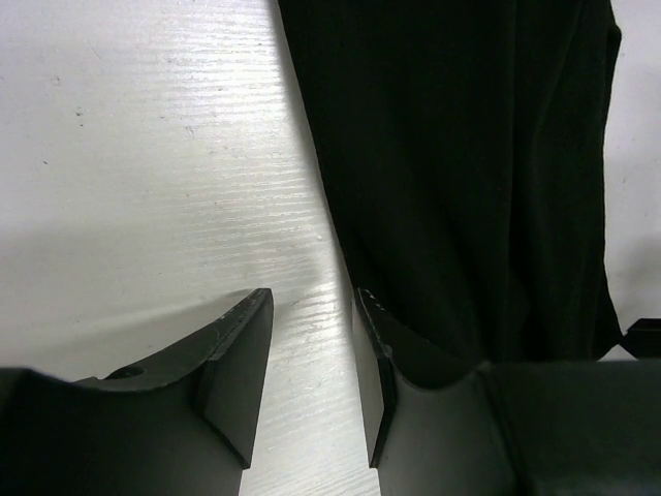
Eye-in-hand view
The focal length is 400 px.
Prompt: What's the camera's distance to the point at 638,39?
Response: 0.218 m

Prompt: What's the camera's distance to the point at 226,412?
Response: 0.086 m

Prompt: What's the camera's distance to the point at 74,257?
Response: 0.129 m

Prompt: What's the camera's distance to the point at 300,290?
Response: 0.165 m

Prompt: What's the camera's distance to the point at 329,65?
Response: 0.148 m

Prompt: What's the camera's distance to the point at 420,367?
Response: 0.075 m

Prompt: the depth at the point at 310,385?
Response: 0.175 m

